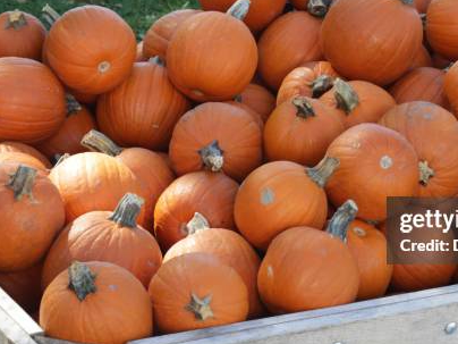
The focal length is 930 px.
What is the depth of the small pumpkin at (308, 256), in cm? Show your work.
Opposite edges: (346, 200), (346, 304)
Real size: about 23.6 cm
Size in pixels = 304 - 200 = 104 px
Depth = focal length * real size / size in pixels = 930 * 23.6 / 104 = 211.0 cm
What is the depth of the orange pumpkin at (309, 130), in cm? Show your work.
Opposite edges: (264, 128), (345, 128)
Real size: about 22.0 cm
Size in pixels = 345 - 264 = 81 px
Depth = focal length * real size / size in pixels = 930 * 22.0 / 81 = 252.6 cm
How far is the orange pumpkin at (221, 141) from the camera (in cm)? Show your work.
Opposite edges: (169, 142), (262, 142)
Real size: about 25.7 cm
Size in pixels = 262 - 169 = 93 px
Depth = focal length * real size / size in pixels = 930 * 25.7 / 93 = 257.0 cm
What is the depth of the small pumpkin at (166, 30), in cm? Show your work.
Opposite edges: (183, 9), (143, 59)
Real size: about 20.8 cm
Size in pixels = sqrt((183 - 143)^2 + (59 - 9)^2) = 64 px
Depth = focal length * real size / size in pixels = 930 * 20.8 / 64 = 302.2 cm
